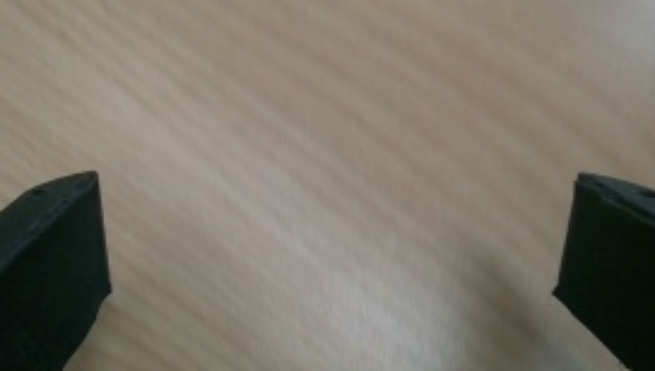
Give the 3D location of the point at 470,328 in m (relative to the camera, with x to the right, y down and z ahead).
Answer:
(0.029, 0.029, 0.111)

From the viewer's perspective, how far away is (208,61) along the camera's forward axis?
0.425 ft

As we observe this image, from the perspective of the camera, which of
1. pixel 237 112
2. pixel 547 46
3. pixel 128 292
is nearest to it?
pixel 128 292

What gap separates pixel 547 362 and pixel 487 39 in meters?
0.08

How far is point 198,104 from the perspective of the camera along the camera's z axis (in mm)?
124

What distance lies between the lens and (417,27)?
0.471ft

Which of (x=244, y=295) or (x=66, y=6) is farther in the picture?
(x=66, y=6)

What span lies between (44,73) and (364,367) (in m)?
0.10

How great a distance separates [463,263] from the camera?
11.7 centimetres

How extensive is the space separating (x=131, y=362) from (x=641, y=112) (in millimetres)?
137

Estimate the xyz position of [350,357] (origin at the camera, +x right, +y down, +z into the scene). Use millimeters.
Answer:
(4, 34, 106)

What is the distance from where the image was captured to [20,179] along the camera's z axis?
0.11 metres

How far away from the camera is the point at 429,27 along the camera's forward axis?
144mm

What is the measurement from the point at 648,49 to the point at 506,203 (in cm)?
6.9

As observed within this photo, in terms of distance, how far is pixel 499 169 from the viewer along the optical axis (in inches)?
5.04

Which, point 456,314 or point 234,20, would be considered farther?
point 234,20

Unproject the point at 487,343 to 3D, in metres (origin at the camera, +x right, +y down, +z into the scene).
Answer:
(0.032, 0.032, 0.111)

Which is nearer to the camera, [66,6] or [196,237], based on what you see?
[196,237]

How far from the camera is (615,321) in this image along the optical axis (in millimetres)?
83

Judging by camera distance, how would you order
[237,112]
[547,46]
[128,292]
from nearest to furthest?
[128,292] → [237,112] → [547,46]

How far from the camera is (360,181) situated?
122 millimetres

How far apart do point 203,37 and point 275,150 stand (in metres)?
0.04
